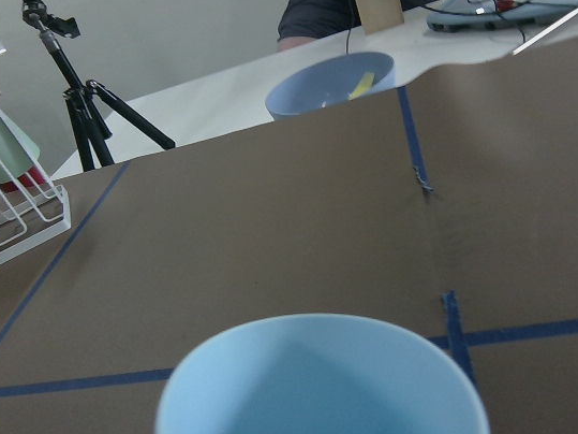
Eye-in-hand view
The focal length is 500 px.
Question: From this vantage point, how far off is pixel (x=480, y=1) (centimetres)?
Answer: It's about 99 centimetres away.

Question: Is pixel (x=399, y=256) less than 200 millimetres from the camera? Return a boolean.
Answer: False

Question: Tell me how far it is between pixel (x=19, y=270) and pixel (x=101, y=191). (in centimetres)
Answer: Somewhere around 15 centimetres.

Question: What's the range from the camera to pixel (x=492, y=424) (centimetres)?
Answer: Close to 25 centimetres.

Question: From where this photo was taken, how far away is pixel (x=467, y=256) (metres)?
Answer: Roughly 0.35 metres from the viewpoint.

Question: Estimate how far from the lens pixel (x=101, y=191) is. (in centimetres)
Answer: 66 centimetres.

